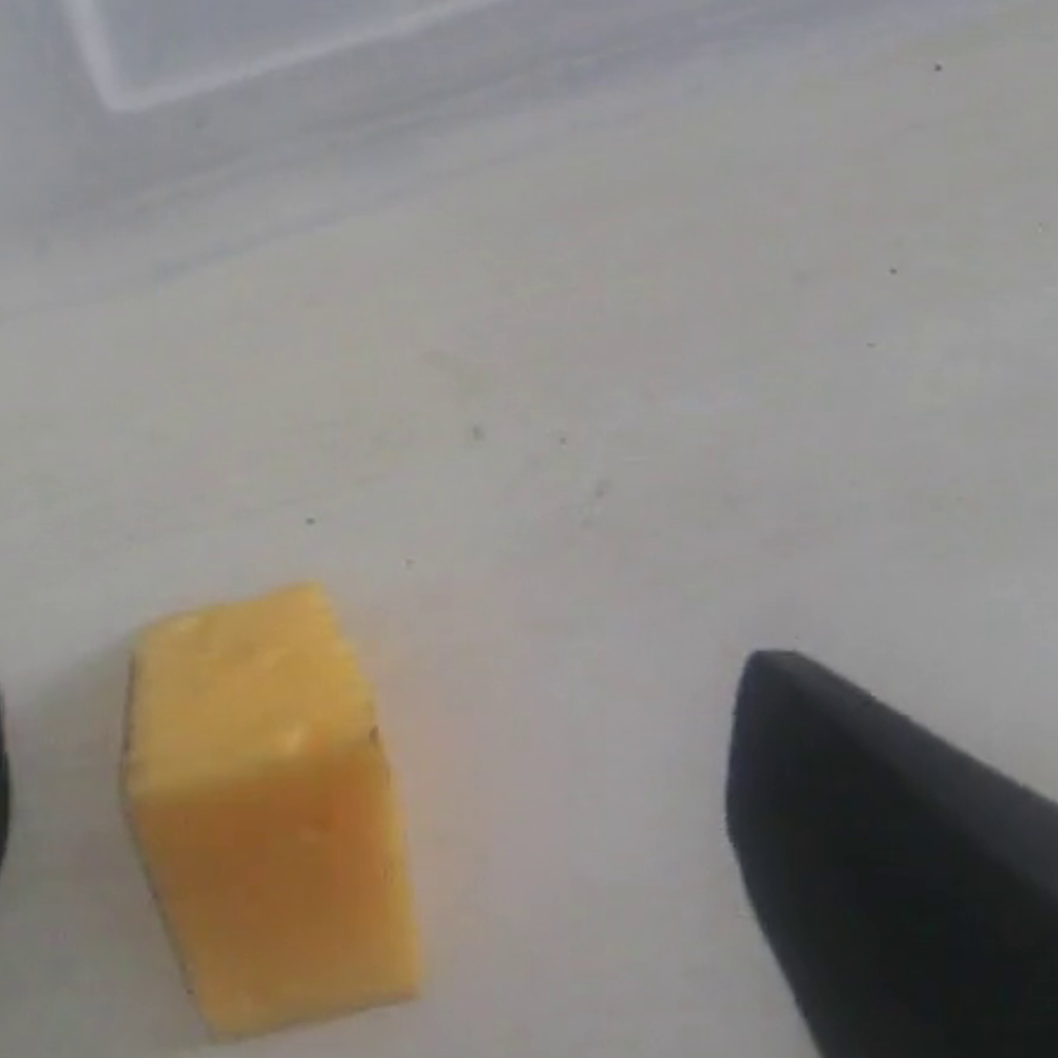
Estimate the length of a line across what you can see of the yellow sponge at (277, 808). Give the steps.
True size ≈ 3.5 cm
Edges: (136, 843), (394, 781)
Size in the image = √((394 - 136)² + (843 - 781)²) = 265 px
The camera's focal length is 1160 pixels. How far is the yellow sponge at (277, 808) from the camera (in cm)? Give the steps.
Depth = focal length · true size / size in the image = 1160 · 3.5 / 265 = 15.3 cm
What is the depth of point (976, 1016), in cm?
7.1
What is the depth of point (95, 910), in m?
0.19
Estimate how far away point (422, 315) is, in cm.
26.4
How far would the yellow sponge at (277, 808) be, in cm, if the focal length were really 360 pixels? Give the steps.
Depth = focal length · true size / size in the image = 360 · 3.5 / 265 = 4.8 cm
